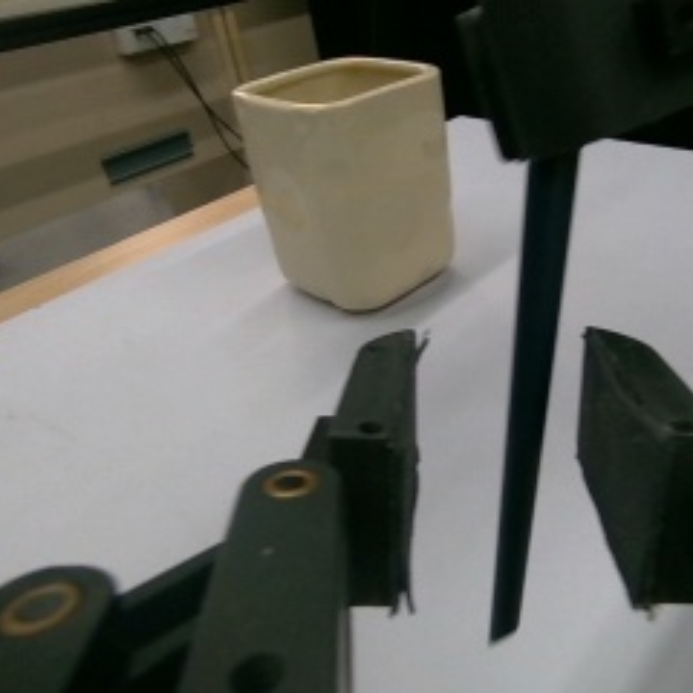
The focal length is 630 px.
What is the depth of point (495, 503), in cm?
21.9
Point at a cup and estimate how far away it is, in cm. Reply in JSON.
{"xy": [339, 116], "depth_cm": 26.3}
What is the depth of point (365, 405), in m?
0.08
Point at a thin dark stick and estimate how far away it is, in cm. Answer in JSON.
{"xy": [552, 171], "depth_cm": 8.9}
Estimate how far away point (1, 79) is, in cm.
114.8
